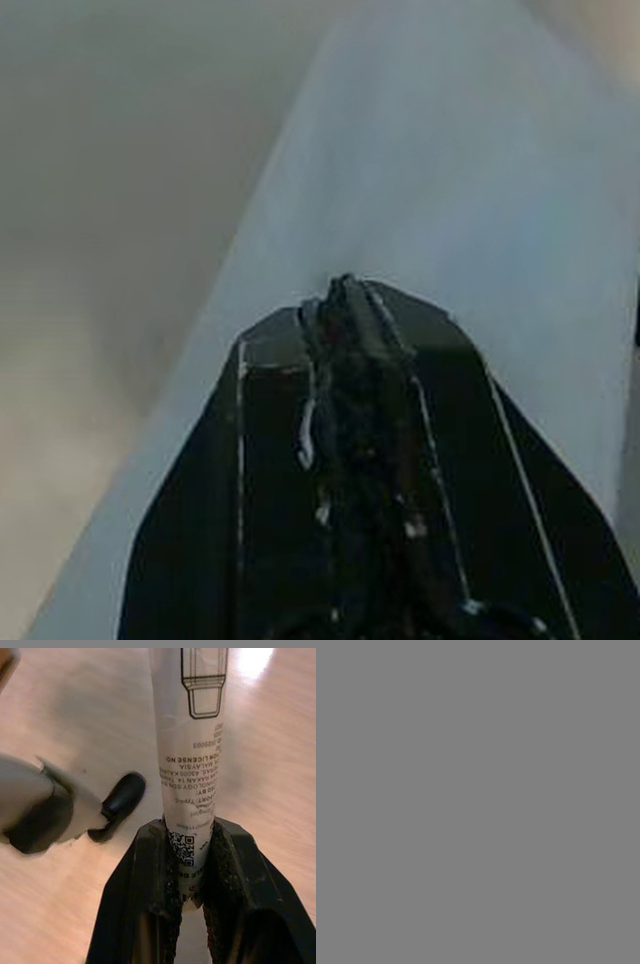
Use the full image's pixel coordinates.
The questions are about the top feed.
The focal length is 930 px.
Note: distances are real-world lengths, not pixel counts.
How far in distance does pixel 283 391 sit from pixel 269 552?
16 millimetres

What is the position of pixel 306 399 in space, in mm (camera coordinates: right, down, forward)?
(-1, 6, 77)

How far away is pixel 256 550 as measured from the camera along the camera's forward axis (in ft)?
0.216

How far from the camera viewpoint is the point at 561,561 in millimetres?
67

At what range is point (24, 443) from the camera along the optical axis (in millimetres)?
626

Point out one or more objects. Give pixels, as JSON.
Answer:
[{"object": "thin white sheet", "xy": [465, 187]}]

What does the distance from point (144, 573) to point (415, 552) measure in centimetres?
1.9

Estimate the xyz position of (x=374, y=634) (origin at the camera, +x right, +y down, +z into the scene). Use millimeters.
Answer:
(3, 21, 64)

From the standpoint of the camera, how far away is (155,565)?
68 mm

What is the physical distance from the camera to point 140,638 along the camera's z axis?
0.064 metres

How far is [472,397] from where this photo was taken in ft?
0.254

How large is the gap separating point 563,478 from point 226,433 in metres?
0.026

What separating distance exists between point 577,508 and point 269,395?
0.025 meters

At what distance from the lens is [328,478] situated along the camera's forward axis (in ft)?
0.235

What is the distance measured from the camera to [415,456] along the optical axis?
0.072 m
